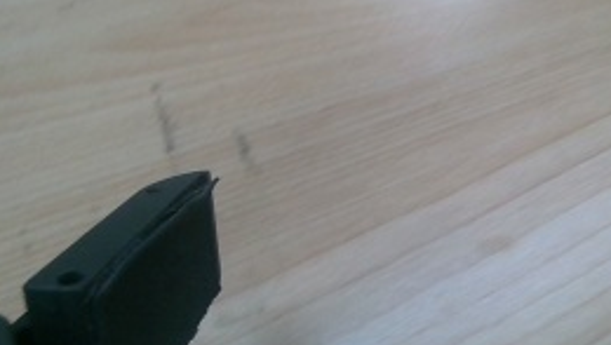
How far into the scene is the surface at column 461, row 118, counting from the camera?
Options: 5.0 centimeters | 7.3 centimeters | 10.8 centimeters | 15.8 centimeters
15.8 centimeters
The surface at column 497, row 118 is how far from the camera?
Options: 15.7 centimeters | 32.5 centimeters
15.7 centimeters
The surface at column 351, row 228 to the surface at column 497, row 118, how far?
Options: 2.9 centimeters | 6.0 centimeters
6.0 centimeters
